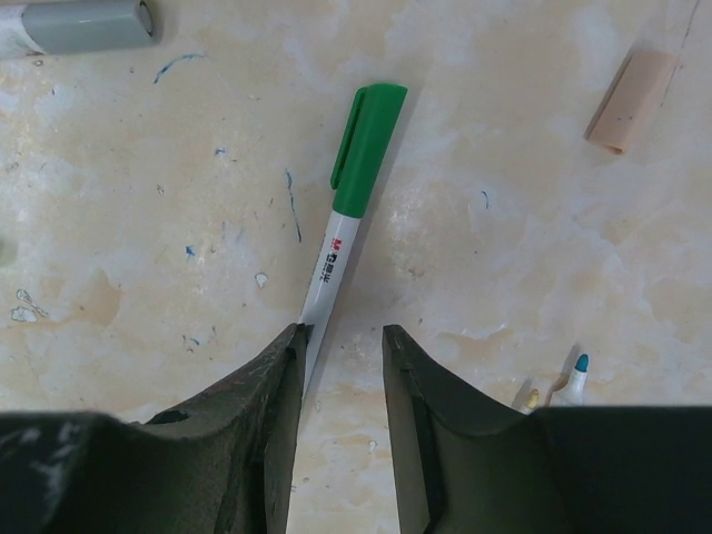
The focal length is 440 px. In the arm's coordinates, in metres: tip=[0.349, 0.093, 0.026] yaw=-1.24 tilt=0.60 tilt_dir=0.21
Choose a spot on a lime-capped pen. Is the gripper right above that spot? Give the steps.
Lime-capped pen: at (374, 114)
Where the gripper would land: (342, 316)
Offset right in the picture ≈ 0.009 m
Offset up in the picture ≈ 0.069 m
Picture right, in the arm's axes = (cos(yaw), sin(yaw)) = (cos(-1.24), sin(-1.24)) = (0.325, -0.946)
Picture up, in the arm's axes = (-sin(yaw), cos(yaw)) = (0.946, 0.325)
Move = offset right × picture right + offset up × picture up = 0.009 × (0.325, -0.946) + 0.069 × (0.946, 0.325) = (0.068, 0.014) m
Goal = tip + move = (0.349, 0.093) + (0.068, 0.014) = (0.417, 0.107) m
Distance to move = √(0.068² + 0.014²) = 0.069 m
Lined up (within 0.02 m)? 0.069 ≥ 0.02, so no
